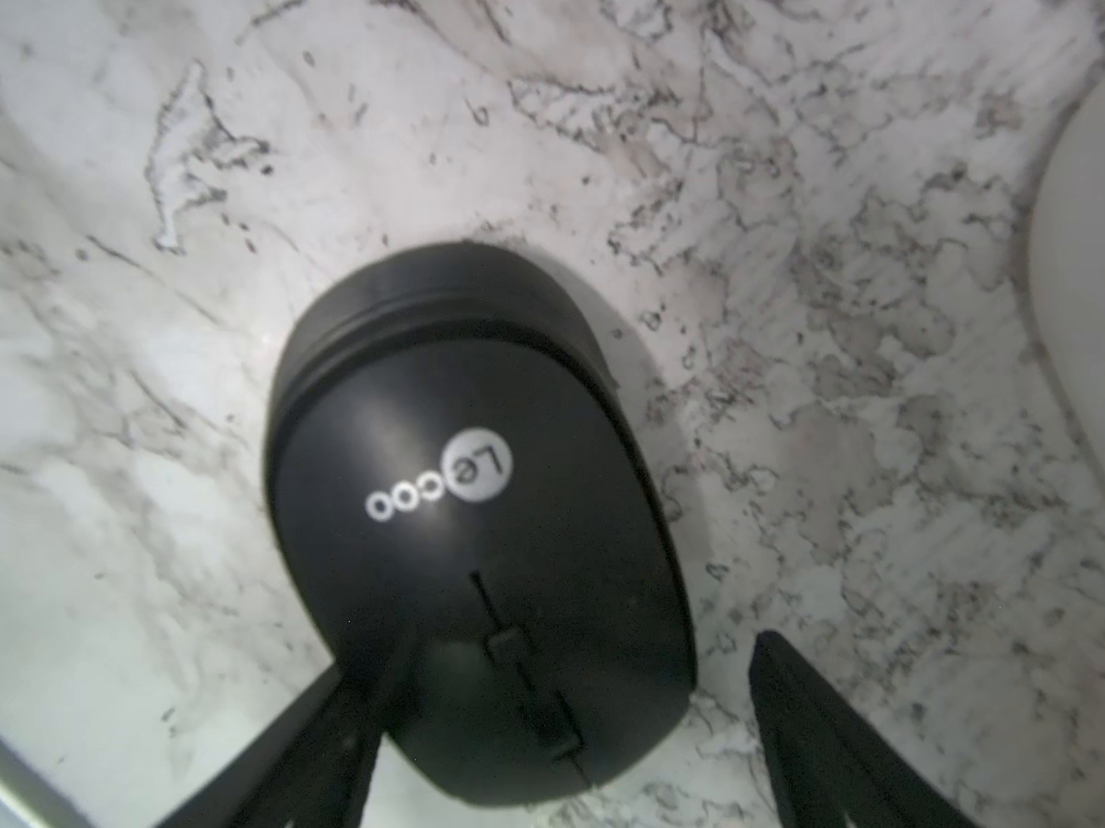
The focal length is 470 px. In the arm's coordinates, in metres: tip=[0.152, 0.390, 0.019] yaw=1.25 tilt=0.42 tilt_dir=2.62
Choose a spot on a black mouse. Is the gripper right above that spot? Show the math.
Black mouse: at (463, 501)
Where the gripper would land: (581, 668)
Error right in the picture ≈ -0.020 m
Error up in the picture ≈ 0.038 m
Picture right, in the arm's axes = (cos(yaw), sin(yaw)) = (cos(1.25), sin(1.25)) = (0.315, 0.949)
Picture up, in the arm's axes = (-sin(yaw), cos(yaw)) = (-0.949, 0.315)
Move = error right × picture right + error up × picture up = -0.020 × (0.315, 0.949) + 0.038 × (-0.949, 0.315) = (-0.042, -0.007) m
Target = tip + move = (0.152, 0.390) + (-0.042, -0.007) = (0.110, 0.383) m
Length of the move = √((-0.042)² + (-0.007)²) = 0.043 m
Lined up (within 0.02 m)? 0.043 ≥ 0.02, so no
